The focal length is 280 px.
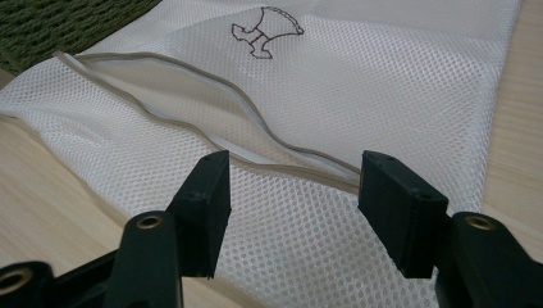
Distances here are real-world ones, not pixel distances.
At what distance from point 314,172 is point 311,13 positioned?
0.213 meters

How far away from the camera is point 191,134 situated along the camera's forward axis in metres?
0.205

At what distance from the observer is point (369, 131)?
0.196 meters

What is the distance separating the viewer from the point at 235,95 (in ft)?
0.620

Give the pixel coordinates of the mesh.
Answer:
(295, 217)

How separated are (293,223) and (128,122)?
157 millimetres

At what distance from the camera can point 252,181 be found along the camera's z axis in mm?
174

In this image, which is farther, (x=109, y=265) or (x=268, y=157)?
(x=268, y=157)

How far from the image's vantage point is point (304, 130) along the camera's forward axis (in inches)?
7.97

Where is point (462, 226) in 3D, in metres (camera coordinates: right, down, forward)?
(0.045, 0.017, 0.064)

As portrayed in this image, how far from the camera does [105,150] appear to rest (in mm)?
201

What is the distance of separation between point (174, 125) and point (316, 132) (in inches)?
4.25

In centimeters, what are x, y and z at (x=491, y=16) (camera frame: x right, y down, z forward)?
(21.8, -13.6, 27.4)

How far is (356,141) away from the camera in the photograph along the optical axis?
19.2cm

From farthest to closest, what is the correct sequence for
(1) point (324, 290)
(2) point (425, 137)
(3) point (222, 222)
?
(2) point (425, 137) → (1) point (324, 290) → (3) point (222, 222)

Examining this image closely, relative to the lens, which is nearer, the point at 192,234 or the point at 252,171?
the point at 192,234

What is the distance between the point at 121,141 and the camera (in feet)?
0.679

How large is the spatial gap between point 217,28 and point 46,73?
0.164 meters
